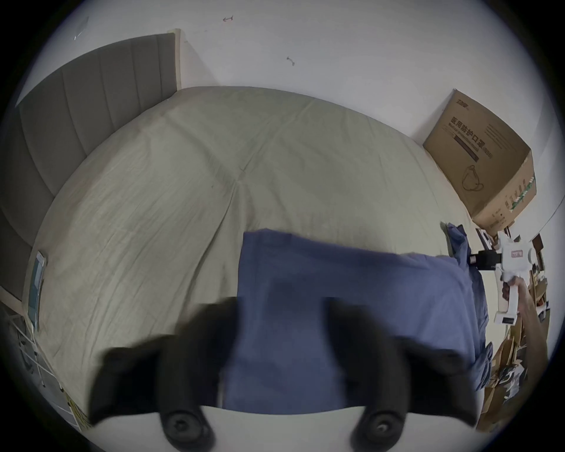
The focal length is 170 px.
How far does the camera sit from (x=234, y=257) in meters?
0.178

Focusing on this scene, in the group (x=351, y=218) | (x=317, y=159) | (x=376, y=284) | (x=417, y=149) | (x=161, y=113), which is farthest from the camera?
(x=417, y=149)

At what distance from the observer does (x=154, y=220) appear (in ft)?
0.592

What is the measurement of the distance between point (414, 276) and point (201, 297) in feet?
0.946

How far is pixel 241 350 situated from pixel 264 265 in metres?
0.091

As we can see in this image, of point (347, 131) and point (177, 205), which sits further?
point (347, 131)

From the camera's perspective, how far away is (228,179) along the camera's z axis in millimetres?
240

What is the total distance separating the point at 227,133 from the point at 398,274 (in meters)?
0.411

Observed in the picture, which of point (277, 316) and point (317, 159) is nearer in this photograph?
point (277, 316)

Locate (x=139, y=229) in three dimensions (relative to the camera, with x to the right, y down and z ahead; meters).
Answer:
(-0.191, 0.004, 0.169)

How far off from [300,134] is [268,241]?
11.75 inches

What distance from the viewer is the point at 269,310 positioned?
0.493 ft

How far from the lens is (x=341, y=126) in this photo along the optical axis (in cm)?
45.8

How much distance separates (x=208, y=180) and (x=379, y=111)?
3.102ft

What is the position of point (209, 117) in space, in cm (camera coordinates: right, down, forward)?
(-19.6, -29.2, 35.8)

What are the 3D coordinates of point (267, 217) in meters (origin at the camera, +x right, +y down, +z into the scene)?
(-0.019, -0.012, 0.215)

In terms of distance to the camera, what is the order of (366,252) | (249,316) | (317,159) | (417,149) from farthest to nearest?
1. (417,149)
2. (317,159)
3. (366,252)
4. (249,316)

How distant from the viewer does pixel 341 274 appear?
0.604 ft

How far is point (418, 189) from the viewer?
0.357 m

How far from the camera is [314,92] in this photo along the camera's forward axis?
65.0 cm

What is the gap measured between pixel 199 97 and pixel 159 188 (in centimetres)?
53.9

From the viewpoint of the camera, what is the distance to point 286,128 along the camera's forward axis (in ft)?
1.210

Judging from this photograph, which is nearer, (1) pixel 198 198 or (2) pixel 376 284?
(2) pixel 376 284
